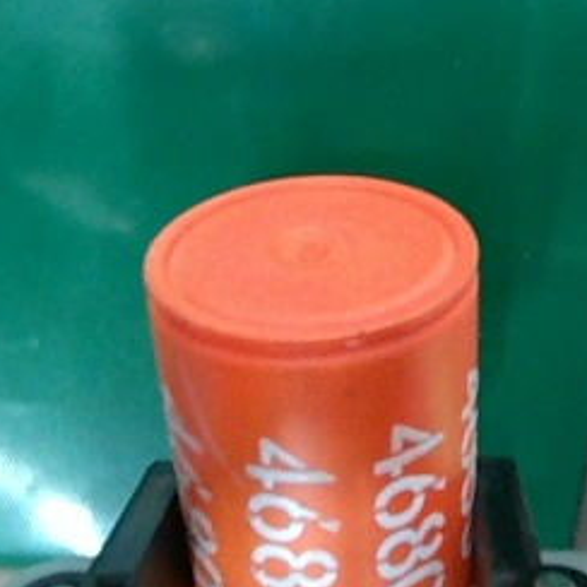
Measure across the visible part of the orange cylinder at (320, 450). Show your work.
Real size ≈ 4.3 cm
Edge pixels: (175, 451), (476, 449)
Size in pixels = √((476 - 175)² + (451 - 449)²) = 301 px
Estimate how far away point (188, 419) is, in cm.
12.4
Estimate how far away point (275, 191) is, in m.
0.148
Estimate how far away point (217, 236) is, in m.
0.136
